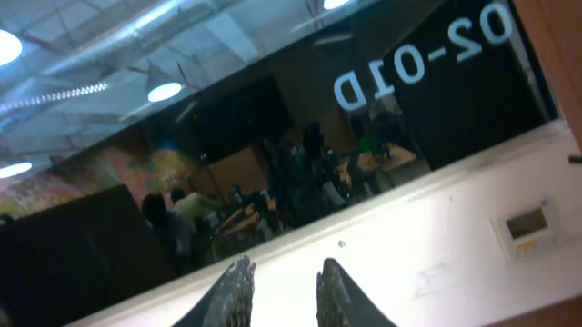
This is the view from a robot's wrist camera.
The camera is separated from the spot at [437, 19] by 65.3 cm.
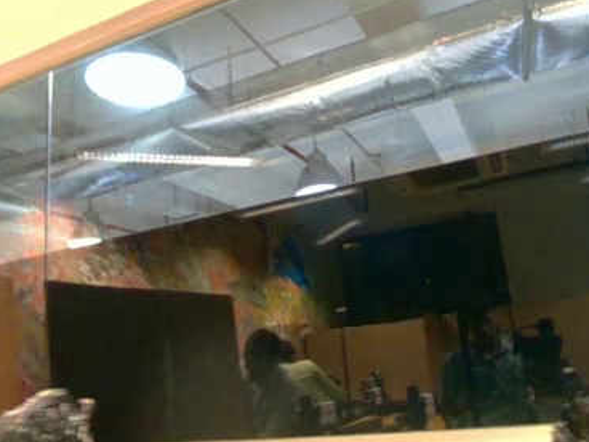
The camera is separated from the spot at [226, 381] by 96.7 cm.
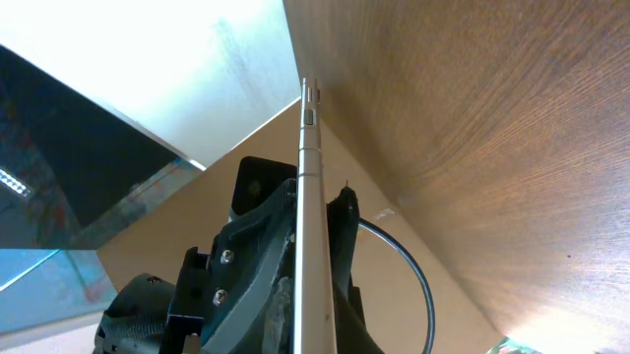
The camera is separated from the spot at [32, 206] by 70.1 cm.
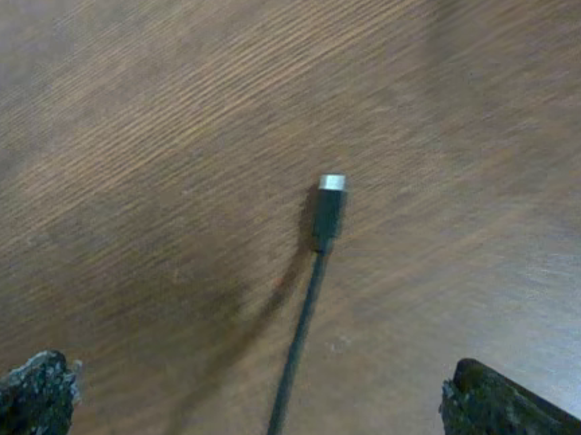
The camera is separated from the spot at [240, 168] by 19.0 cm.
